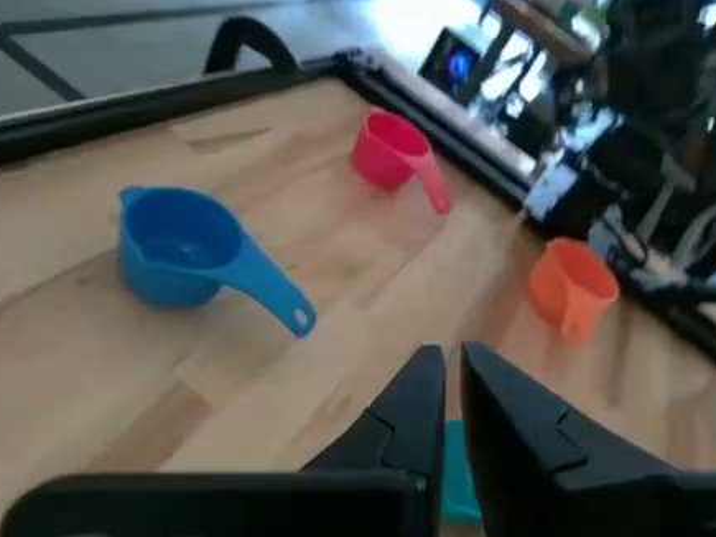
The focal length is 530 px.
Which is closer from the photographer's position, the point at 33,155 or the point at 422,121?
the point at 33,155

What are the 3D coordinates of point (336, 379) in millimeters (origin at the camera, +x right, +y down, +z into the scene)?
(-14, 78, 378)

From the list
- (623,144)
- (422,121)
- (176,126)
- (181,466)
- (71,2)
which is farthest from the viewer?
(71,2)

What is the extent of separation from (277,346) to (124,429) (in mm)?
112

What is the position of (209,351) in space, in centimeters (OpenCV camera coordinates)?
(-9.5, 5.4, 35.2)

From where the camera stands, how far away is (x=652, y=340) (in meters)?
0.610

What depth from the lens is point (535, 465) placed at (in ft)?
0.196

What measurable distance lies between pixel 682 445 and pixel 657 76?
346 millimetres

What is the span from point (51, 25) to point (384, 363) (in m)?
2.327

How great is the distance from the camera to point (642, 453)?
59 millimetres

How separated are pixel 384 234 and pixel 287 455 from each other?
26.2cm

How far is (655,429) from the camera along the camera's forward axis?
489 millimetres

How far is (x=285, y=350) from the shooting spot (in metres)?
0.378

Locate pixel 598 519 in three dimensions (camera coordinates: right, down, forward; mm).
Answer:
(21, 22, 45)

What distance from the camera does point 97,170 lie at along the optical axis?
1.401ft

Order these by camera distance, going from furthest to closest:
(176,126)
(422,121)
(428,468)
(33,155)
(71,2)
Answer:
(71,2), (422,121), (176,126), (33,155), (428,468)

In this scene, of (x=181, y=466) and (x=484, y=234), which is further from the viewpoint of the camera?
(x=484, y=234)

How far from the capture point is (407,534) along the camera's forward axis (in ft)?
0.120

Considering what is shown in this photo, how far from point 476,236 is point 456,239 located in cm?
3.9

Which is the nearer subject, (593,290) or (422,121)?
(593,290)

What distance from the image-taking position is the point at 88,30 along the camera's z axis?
7.371 ft

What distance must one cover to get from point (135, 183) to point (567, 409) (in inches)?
16.67

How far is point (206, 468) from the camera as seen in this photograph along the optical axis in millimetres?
298
